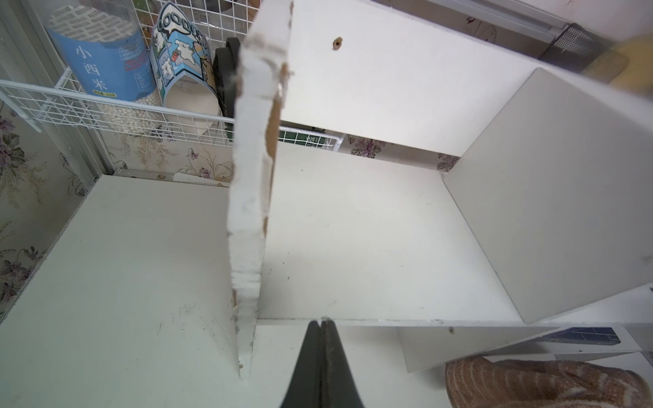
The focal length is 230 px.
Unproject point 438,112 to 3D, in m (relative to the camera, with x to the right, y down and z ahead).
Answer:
(0.097, -0.070, 0.192)

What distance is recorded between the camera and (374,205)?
194mm

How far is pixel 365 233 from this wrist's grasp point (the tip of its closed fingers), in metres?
0.088

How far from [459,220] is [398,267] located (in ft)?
0.303

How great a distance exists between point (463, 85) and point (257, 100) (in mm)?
185

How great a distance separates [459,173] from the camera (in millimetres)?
226

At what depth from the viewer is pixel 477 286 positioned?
0.554ft

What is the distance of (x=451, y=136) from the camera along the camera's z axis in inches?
8.21

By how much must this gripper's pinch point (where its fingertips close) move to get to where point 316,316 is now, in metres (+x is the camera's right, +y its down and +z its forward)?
(-0.004, 0.009, 0.032)

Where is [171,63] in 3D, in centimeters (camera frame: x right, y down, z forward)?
(-12.7, -10.9, 19.2)

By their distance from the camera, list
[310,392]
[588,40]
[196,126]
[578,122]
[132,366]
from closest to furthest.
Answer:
[310,392]
[578,122]
[196,126]
[132,366]
[588,40]

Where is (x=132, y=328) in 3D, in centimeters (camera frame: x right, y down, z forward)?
(-25.1, 15.7, 30.2)

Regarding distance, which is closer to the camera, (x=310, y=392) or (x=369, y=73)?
(x=310, y=392)

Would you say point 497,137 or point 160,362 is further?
point 160,362

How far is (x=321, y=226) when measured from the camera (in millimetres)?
166

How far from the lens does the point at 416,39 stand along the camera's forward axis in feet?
0.505

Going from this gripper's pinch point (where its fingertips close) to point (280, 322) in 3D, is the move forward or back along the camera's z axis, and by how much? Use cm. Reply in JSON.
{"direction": "forward", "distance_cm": 3.0}

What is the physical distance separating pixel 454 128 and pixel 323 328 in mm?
196

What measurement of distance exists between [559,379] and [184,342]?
40.9 centimetres

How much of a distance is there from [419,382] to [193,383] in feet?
1.045

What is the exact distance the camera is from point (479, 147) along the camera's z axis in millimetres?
207

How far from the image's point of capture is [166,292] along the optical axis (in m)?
0.338

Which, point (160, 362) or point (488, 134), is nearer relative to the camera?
point (488, 134)

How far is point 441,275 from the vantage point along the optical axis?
166mm

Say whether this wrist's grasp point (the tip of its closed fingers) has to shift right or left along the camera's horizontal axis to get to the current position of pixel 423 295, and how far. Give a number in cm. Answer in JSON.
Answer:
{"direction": "right", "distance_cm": 6.7}

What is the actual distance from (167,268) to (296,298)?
32.5 centimetres

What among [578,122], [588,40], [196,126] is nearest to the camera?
[578,122]
